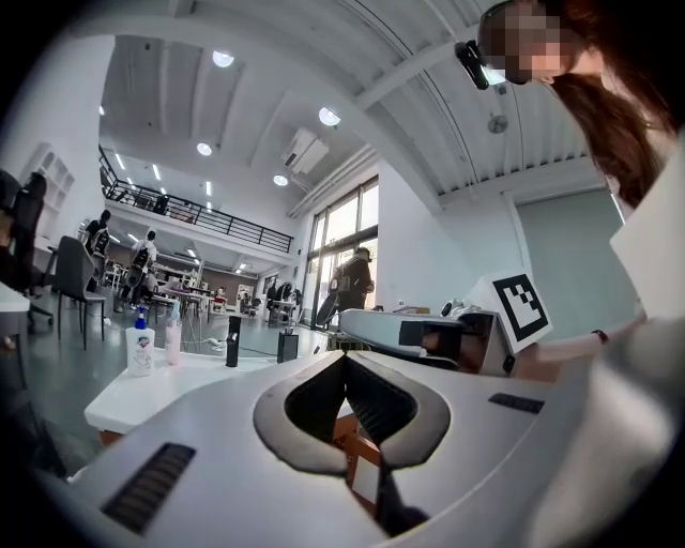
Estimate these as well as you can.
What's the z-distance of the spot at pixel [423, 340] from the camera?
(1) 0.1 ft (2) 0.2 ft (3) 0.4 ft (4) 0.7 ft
(3) 0.4 ft
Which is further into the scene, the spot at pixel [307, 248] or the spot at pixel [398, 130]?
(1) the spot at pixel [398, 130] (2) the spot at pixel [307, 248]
(2) the spot at pixel [307, 248]
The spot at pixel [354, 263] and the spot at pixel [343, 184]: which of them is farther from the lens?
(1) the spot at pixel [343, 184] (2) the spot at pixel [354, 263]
(1) the spot at pixel [343, 184]
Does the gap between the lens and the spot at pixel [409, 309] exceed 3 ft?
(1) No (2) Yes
(2) Yes
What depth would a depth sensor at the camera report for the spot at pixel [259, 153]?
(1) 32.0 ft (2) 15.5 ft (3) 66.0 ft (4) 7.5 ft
(2) 15.5 ft
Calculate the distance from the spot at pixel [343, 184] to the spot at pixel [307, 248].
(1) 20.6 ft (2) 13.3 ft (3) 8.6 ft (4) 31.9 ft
(3) 8.6 ft
